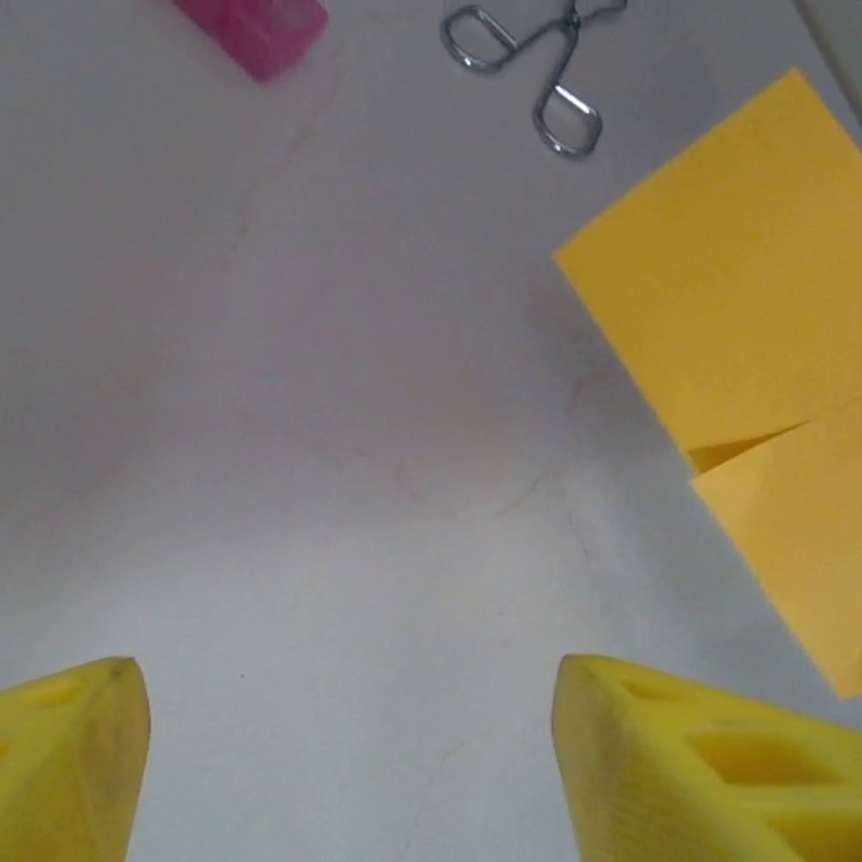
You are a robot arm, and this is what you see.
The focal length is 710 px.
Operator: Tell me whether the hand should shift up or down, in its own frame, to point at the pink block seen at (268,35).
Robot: The gripper should go up.
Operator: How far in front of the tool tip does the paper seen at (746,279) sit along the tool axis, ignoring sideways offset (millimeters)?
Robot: About 162 mm.
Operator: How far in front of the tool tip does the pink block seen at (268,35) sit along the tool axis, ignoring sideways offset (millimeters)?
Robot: About 271 mm.
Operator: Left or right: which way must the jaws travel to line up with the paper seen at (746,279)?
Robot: Right, as far as I can tell.
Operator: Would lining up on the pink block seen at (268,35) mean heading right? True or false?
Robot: false
